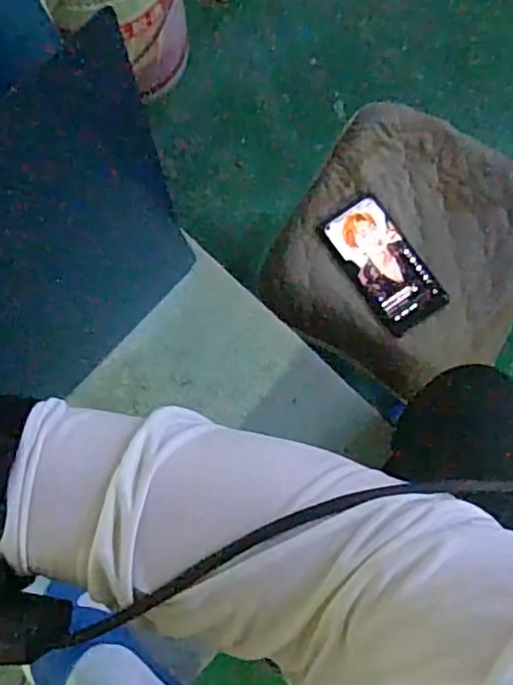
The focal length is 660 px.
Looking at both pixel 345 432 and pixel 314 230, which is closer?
pixel 345 432

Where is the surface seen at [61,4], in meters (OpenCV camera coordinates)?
(-0.259, -0.448, 0.946)

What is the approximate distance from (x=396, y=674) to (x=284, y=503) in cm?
6.9

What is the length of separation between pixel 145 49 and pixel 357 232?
22.94 inches

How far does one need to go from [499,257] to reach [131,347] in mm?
453

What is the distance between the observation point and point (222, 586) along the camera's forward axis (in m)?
0.232

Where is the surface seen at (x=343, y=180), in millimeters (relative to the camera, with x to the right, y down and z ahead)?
(107, -197, 828)

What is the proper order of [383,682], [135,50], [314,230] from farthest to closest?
[135,50] → [314,230] → [383,682]

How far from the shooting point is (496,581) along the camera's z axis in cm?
19.8

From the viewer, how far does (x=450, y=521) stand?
0.733 feet

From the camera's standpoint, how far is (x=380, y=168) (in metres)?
0.828

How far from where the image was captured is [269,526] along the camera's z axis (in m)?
0.236

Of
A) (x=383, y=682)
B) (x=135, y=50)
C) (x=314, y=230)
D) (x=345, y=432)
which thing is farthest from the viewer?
(x=135, y=50)

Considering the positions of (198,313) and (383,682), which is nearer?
(383,682)

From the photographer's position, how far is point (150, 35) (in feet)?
3.770

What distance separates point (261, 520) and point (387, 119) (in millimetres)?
703

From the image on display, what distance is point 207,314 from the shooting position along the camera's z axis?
73.0 centimetres

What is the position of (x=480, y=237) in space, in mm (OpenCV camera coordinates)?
(276, -129, 819)

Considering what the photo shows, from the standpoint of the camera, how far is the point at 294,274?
31.74 inches

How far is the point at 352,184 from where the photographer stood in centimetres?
82.5

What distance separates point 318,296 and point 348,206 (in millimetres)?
119

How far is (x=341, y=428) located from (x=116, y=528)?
0.481m

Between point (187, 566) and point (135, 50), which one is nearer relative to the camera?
point (187, 566)
